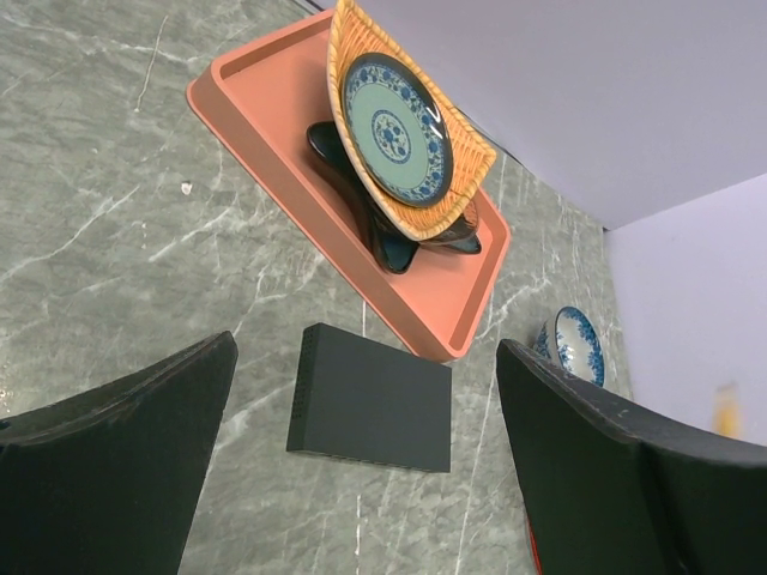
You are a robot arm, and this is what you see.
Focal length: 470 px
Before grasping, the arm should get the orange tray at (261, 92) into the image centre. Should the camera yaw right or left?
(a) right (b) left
b
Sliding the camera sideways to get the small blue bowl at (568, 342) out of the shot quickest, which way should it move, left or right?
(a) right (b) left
b
